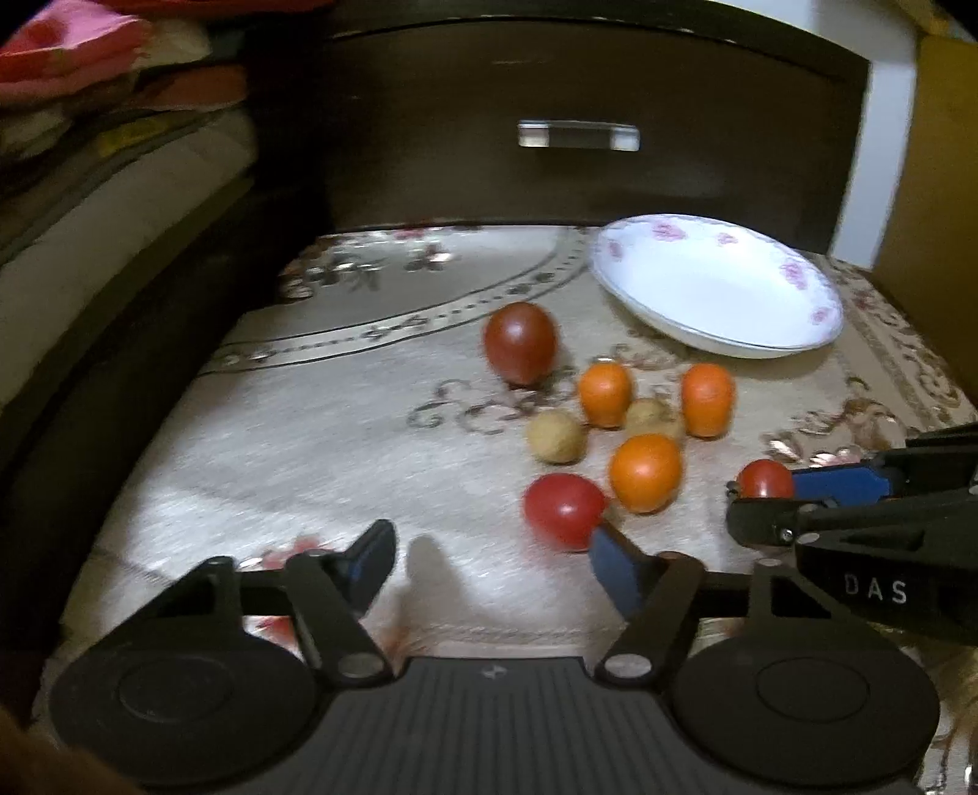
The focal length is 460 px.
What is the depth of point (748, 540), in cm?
14.7
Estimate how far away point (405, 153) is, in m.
0.325
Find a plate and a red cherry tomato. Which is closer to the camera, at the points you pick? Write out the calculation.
Plate: pixel (714, 285), depth ≈ 29.2 cm
Red cherry tomato: pixel (562, 506), depth ≈ 16.1 cm
Compare the depths: 16.1 < 29.2
Answer: red cherry tomato
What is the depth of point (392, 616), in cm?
15.4
